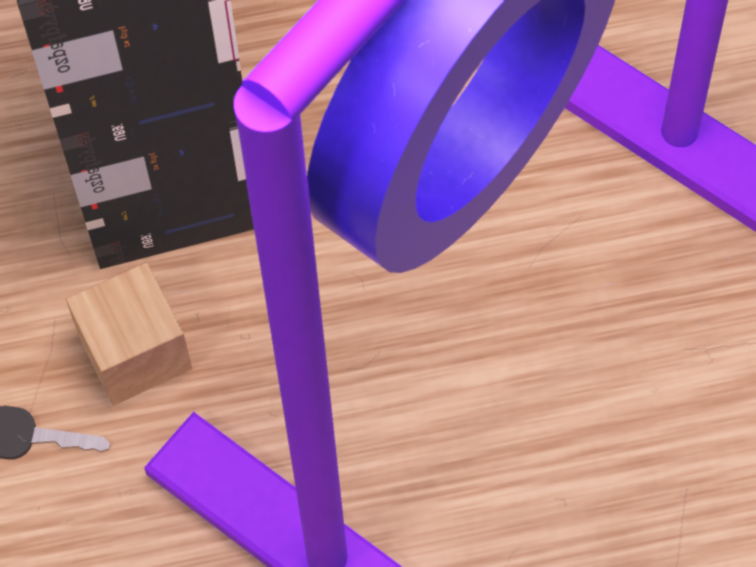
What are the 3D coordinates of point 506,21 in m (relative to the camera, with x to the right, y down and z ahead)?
(0.033, -0.067, 0.553)

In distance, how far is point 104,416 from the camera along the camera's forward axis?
86.4 cm

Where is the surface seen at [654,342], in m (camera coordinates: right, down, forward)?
(0.112, 0.024, 0.872)

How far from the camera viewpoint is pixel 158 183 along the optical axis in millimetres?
843

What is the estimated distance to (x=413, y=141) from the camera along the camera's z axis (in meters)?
0.550

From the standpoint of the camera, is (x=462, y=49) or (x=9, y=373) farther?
(x=9, y=373)

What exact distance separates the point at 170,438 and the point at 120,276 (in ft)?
0.219

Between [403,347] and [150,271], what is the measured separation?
107mm

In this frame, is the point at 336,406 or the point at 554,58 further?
the point at 336,406

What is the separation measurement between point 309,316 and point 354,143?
7.6 centimetres

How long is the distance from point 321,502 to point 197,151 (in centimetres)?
15.9

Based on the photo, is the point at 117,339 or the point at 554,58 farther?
the point at 117,339

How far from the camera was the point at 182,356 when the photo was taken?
33.75 inches

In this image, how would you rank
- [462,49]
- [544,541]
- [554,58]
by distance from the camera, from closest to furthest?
[462,49] < [554,58] < [544,541]

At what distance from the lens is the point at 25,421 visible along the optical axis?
860 millimetres

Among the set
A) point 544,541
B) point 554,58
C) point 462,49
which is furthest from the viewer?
point 544,541

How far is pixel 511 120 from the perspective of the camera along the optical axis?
631 millimetres

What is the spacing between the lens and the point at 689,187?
0.900m

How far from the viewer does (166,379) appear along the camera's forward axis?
0.868 meters

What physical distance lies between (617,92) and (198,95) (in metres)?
0.204

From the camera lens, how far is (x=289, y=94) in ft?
1.684

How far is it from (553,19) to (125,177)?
0.862 feet

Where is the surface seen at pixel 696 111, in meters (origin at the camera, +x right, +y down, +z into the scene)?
(0.129, -0.069, 0.873)
